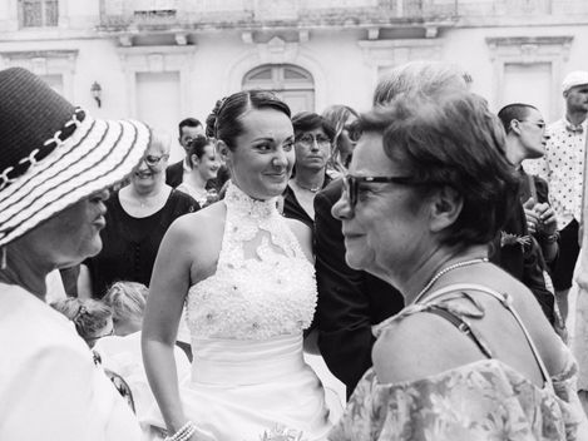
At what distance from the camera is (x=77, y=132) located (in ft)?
5.34

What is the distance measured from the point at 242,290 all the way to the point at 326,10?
2206 cm

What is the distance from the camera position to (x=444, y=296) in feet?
5.33

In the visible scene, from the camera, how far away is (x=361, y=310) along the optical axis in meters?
3.17

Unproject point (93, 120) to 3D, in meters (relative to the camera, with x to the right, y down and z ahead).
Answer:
(-0.36, -0.18, 1.68)

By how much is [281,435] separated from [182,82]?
22.3m

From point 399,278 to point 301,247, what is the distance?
166 centimetres

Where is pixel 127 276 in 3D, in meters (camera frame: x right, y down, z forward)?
(-0.95, 0.32, 5.33)

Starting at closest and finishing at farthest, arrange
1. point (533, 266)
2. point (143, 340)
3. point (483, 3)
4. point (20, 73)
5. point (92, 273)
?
1. point (20, 73)
2. point (143, 340)
3. point (533, 266)
4. point (92, 273)
5. point (483, 3)

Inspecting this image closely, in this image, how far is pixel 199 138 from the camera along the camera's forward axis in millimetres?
8351

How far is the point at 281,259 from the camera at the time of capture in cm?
337

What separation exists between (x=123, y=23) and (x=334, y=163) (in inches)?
801

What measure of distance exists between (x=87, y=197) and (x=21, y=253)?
0.17m

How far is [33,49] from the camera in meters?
24.5

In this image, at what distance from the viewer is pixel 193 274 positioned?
10.7 feet

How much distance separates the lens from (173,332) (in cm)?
325

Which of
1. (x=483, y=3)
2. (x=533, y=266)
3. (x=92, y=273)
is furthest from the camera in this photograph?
(x=483, y=3)

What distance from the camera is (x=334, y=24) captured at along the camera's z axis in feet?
80.0

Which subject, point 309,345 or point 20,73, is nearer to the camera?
point 20,73

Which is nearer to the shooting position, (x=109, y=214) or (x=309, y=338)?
(x=309, y=338)

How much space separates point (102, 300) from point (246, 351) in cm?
160

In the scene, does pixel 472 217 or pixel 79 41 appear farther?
pixel 79 41

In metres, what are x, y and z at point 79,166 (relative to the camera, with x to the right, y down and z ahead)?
(-0.37, -0.09, 1.59)
